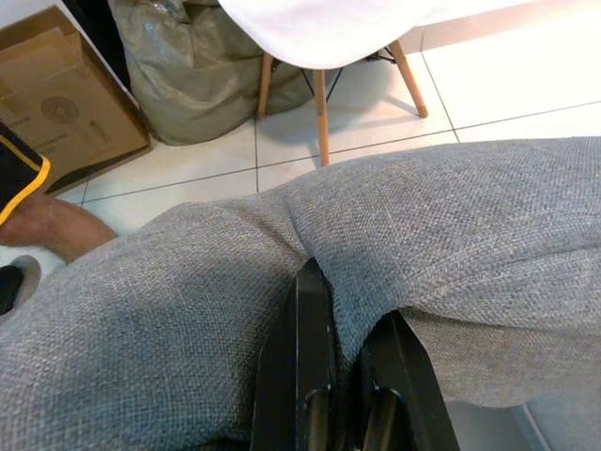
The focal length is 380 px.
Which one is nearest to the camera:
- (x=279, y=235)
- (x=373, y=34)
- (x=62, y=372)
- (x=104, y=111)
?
(x=62, y=372)

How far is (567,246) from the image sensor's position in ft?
0.241

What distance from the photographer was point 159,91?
3.042ft

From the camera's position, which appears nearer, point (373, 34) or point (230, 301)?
point (230, 301)

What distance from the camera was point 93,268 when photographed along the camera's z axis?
0.103 m

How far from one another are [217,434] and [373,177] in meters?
0.068

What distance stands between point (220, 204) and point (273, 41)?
2.031 feet

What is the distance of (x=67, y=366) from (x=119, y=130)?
1.093 meters

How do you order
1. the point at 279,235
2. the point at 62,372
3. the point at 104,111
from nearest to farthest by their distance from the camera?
1. the point at 62,372
2. the point at 279,235
3. the point at 104,111

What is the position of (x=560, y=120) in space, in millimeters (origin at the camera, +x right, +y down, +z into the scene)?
(649, -247, 944)

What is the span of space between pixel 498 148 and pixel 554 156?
0.013 meters

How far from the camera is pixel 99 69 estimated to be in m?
0.978

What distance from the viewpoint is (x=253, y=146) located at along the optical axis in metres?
1.106

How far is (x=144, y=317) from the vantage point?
81 mm

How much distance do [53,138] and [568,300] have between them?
3.823 ft

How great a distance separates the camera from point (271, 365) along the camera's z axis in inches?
2.61

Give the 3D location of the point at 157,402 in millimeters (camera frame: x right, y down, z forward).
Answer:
(-25, 32, 68)

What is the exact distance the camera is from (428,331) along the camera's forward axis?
0.299 ft

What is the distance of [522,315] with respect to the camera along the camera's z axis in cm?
7.2

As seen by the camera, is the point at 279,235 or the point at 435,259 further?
the point at 279,235

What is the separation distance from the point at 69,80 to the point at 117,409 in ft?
3.416

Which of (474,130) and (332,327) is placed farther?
(474,130)

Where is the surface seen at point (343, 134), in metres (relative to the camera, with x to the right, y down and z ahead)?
(0.125, -0.241, 1.075)
